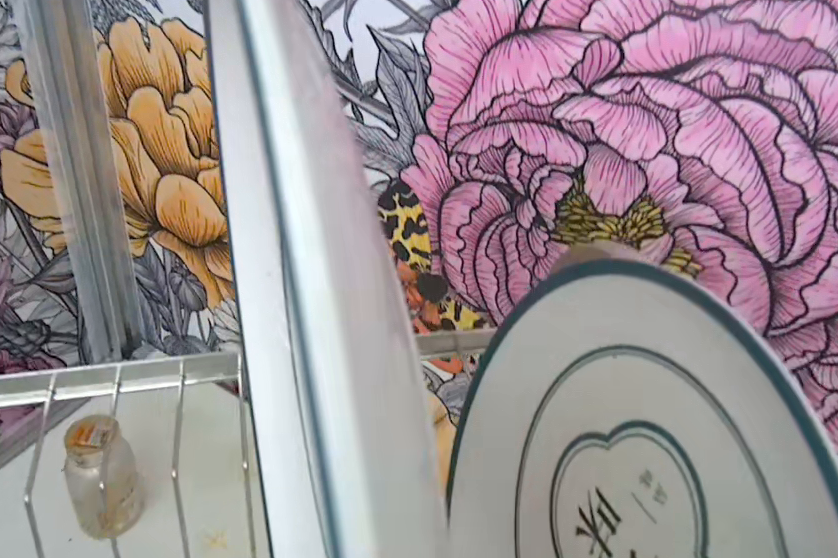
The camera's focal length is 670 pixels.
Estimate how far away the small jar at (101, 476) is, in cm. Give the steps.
Actual size ≈ 9.5 cm
Opposite edges: (87, 417), (116, 535)
Size in pixels = √((116 − 87)² + (535 − 417)²) = 122 px
Depth = focal length × actual size ÷ size in pixels = 670 × 9.5 ÷ 122 = 52.2 cm
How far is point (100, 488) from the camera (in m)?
0.511
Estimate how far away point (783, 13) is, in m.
0.323
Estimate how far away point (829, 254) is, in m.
0.359
